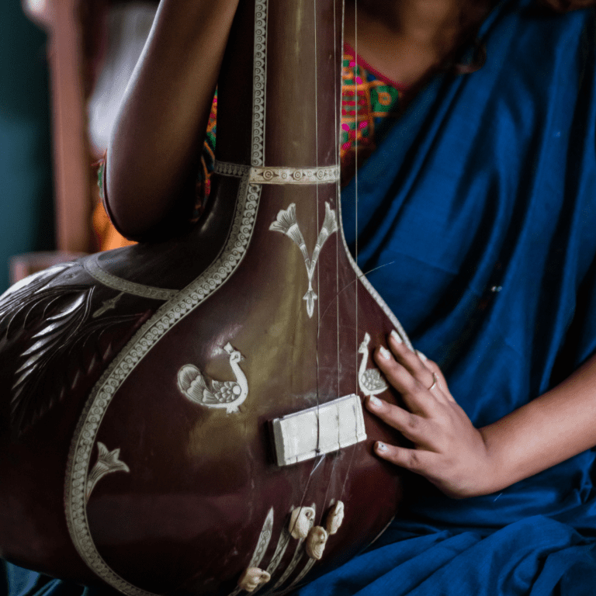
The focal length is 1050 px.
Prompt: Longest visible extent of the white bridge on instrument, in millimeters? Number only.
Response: 87

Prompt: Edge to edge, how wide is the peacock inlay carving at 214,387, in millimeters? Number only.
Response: 63

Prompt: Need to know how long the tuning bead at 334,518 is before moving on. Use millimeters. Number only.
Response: 34

